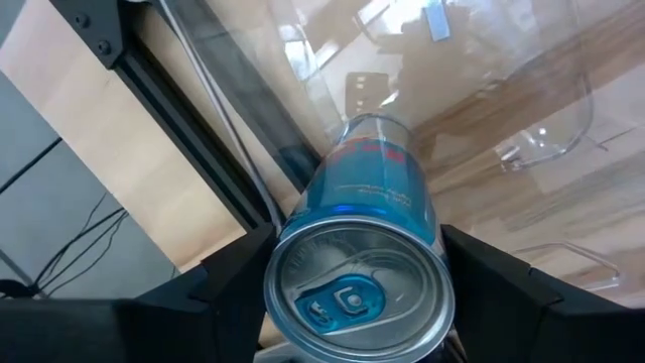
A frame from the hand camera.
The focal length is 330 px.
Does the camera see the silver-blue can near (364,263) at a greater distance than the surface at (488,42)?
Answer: No
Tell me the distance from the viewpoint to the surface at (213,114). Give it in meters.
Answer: About 0.231 m
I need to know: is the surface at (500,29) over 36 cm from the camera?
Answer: No
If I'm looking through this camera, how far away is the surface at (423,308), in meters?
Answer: About 0.083 m
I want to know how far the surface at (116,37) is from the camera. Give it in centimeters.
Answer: About 20.7 cm
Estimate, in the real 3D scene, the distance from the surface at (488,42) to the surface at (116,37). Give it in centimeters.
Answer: About 22.6 cm
